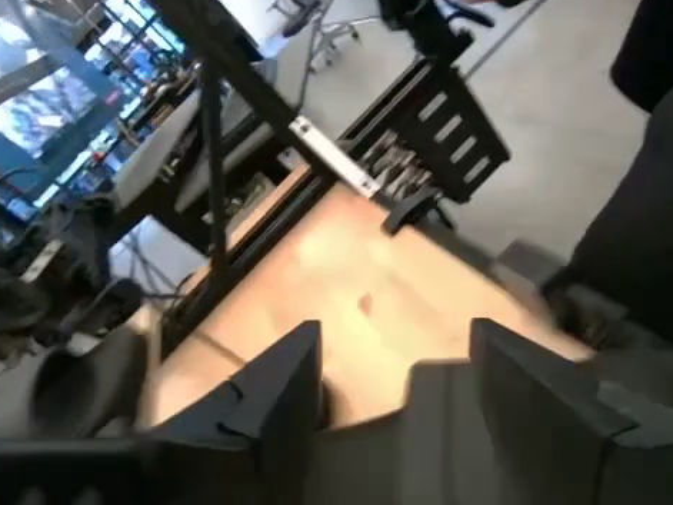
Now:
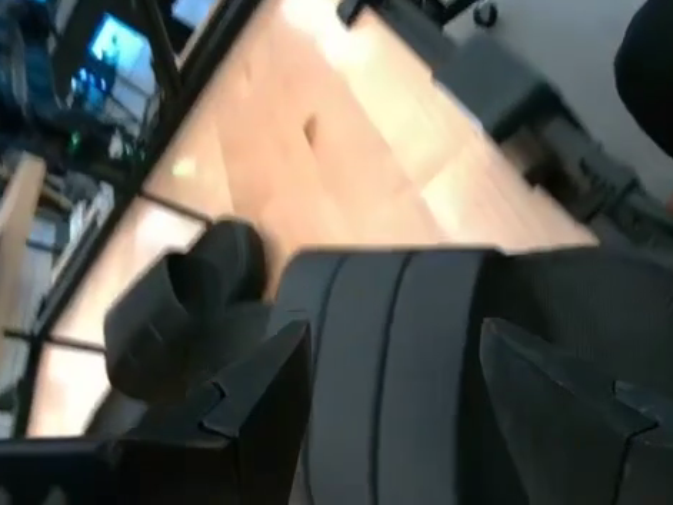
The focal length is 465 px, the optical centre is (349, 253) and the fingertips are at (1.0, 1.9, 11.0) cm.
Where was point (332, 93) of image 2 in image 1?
[382, 280]
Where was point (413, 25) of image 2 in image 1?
[452, 238]
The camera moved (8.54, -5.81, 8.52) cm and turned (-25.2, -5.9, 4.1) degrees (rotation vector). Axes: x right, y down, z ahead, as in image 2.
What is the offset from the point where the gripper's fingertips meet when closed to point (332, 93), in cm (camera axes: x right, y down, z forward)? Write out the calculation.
Match in image 1: (382, 280)
Lens distortion: small
Without the rotation = (382, 280) rotated by (25.2, 5.9, -4.1) degrees = (430, 61)
Parallax in x = 430 - 332 = 98 px
Pixels from centre = 430 - 349 = 81 px
Depth = (focal length × move right - pixels from centre × move ahead) / parallax = (465 × 8.54 - 81 × 8.52) / 98 = (3971.1 - 690.12) / 98 = 3280.98 / 98 = 33.5 cm
Right of the camera = (x - centre x) × depth / focal length = (332 - 349) × 33.5 / 465 = -1.2 cm
Down from the camera = (y - centre y) × depth / focal length = (93 - 253) × 33.5 / 465 = -11.5 cm
From the fingertips = (right, down, depth) - fingertips = (-1.2, -11.5, 33.5) - (1.0, 1.9, 11.0) = (-2.2, -13.4, 22.5) cm
Between the fingers? no
